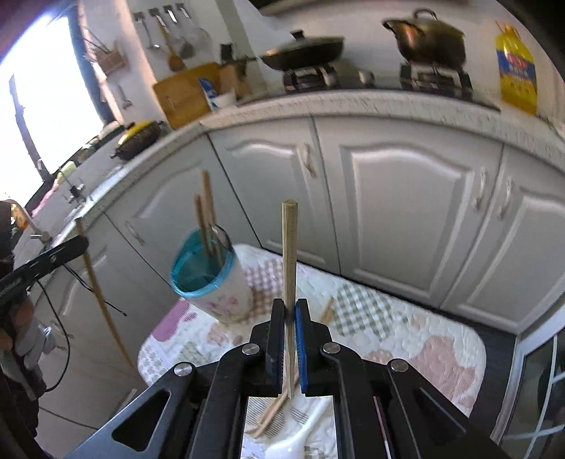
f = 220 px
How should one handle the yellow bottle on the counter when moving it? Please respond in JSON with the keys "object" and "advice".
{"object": "yellow bottle", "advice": "Check that the cap is closed, grip the body firmly without squeezing, and keep it upright."}
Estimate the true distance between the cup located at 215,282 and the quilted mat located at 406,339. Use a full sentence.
Going straight from the cup located at 215,282 to the quilted mat located at 406,339 covers 29.6 cm.
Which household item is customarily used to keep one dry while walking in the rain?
An umbrella
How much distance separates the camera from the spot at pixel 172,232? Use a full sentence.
Along the camera's viewing axis, the spot at pixel 172,232 is 73.0 cm out.
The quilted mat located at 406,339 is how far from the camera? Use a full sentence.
The depth at the quilted mat located at 406,339 is 27.1 cm.
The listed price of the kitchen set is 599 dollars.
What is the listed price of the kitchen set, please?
599 dollars
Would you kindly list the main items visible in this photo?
The photo shows kitchen cabinets, a counter, a stove with a pan and a pot, a yellow bottle, a cutting board, hanging utensils, a utensil container, a patterned tablecloth and black gripper jaws.
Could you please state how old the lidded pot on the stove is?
The photo cannot tell its age.
